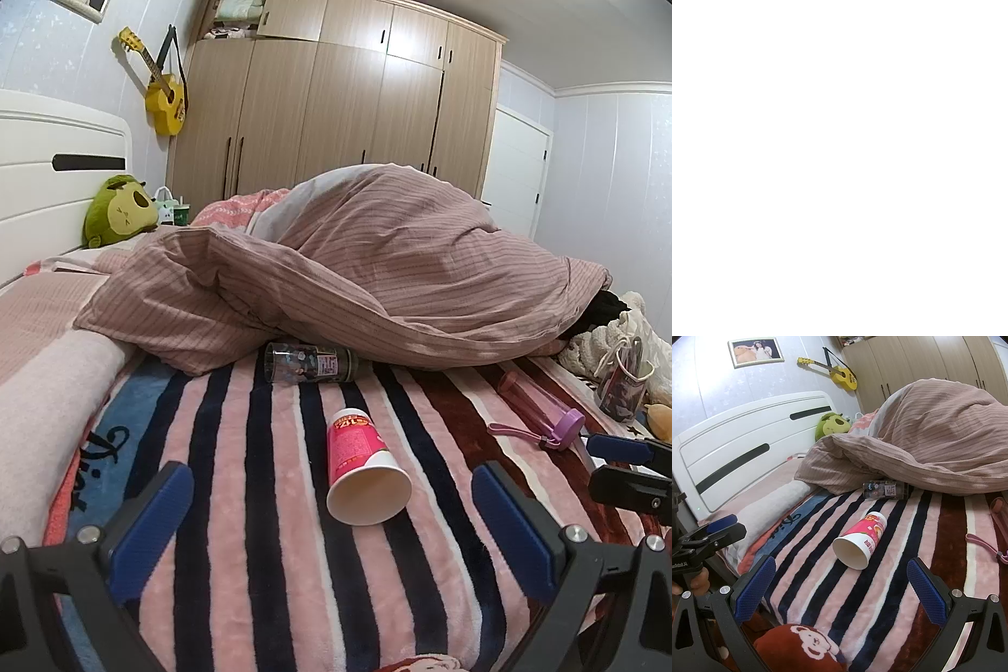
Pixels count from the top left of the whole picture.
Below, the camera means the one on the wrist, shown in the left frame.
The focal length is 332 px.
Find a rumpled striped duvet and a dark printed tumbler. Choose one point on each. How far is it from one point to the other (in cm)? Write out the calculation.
Rumpled striped duvet: at (388, 259), depth ~ 57.4 cm
Dark printed tumbler: at (312, 362), depth ~ 51.5 cm
Offset in the image plane ~ 22.9 cm
Depth offset = 57.4 - 51.5 = 5.9 cm
Straight-line distance = sqrt(offset in the image plane**2 + depth offset**2) = sqrt(22.9**2 + 5.9**2) = 23.6 cm
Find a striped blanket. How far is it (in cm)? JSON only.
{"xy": [237, 568], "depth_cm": 24.3}
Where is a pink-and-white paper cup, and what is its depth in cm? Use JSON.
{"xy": [362, 466], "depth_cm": 28.6}
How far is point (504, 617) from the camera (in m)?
0.219
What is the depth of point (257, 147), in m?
1.731
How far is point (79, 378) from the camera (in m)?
0.313
